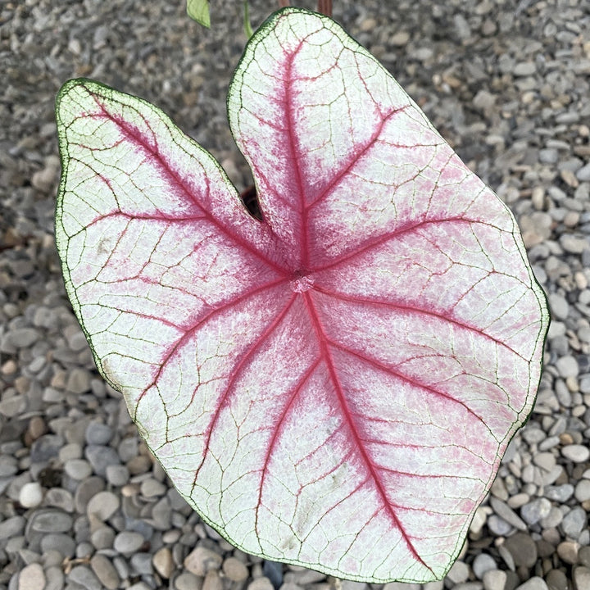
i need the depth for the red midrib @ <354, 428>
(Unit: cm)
The camera is 35.8 centimetres from the red midrib @ <354, 428>.
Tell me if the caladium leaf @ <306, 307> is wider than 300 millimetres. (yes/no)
no
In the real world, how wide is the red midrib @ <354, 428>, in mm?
Looks like 3 millimetres.
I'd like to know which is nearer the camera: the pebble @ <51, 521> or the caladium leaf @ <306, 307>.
The caladium leaf is closer.
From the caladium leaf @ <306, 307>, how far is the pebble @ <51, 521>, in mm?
It's about 242 millimetres.
